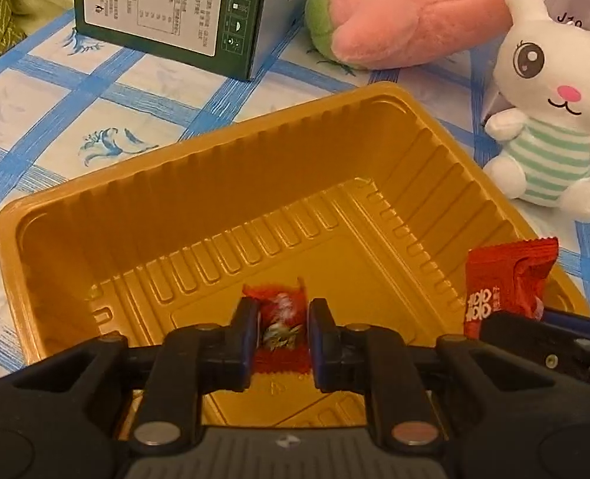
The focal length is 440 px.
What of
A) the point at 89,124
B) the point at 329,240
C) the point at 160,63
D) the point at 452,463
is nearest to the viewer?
the point at 452,463

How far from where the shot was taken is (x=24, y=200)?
0.646 feet

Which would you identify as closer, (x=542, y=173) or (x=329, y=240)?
(x=329, y=240)

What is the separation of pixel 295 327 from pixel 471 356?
6.5cm

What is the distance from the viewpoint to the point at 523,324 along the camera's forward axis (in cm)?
15.3

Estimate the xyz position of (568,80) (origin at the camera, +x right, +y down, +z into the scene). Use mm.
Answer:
(211, -116, 273)

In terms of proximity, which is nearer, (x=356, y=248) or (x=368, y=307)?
(x=368, y=307)

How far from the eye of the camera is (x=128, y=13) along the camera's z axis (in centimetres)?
35.1

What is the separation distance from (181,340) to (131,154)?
248mm

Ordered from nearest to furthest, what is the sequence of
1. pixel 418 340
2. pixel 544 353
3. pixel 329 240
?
pixel 544 353 → pixel 418 340 → pixel 329 240

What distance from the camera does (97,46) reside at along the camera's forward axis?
377mm

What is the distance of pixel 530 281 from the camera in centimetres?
17.0

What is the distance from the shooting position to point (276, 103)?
0.372 meters

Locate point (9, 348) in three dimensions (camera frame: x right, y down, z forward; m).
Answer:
(-0.167, 0.068, 0.215)

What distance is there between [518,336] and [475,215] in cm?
12.5

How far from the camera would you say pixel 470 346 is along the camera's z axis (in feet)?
0.301

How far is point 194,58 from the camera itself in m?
0.374

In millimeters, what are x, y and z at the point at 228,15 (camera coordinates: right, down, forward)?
(-56, -187, 330)

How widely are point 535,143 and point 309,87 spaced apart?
21.1cm

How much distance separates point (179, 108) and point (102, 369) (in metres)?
0.304

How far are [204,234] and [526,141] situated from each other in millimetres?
261

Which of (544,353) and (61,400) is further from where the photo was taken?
(544,353)

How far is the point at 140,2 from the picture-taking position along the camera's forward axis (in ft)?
1.113
